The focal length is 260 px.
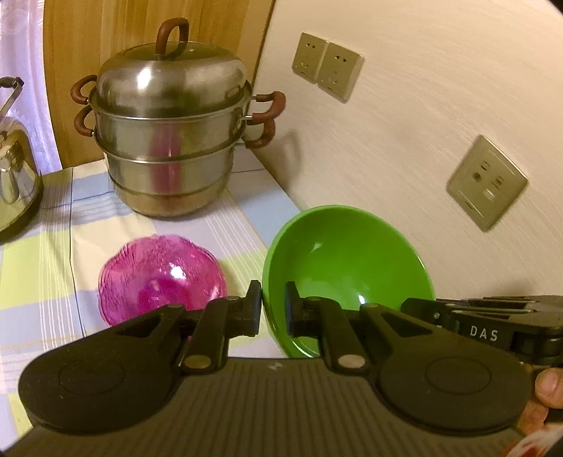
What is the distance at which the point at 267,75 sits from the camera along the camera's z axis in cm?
56.3

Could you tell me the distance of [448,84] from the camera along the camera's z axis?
0.784 feet

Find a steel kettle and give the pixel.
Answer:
(13,168)

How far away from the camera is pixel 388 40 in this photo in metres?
0.287

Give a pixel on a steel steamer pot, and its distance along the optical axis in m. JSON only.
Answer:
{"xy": [172, 129], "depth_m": 0.328}

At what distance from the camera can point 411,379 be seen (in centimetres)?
4.8

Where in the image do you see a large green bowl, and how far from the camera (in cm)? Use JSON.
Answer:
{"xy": [347, 270], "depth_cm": 22.8}

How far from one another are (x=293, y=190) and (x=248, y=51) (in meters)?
0.361

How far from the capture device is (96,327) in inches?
11.64

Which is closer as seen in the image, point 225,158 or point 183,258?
point 183,258

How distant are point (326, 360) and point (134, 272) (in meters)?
0.365

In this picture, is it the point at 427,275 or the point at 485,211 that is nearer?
the point at 427,275

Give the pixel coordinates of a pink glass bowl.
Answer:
(160, 277)

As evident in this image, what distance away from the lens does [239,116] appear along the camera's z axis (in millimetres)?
388

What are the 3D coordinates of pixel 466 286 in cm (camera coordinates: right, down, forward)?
(26.2, 8.7, 27.8)

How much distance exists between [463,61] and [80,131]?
60.5 cm

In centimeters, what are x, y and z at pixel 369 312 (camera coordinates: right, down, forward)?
(3.5, 3.3, 8.7)

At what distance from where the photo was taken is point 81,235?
1.268 ft

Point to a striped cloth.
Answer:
(42, 253)

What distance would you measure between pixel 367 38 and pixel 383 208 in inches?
10.84

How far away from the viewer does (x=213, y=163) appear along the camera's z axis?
0.411 m
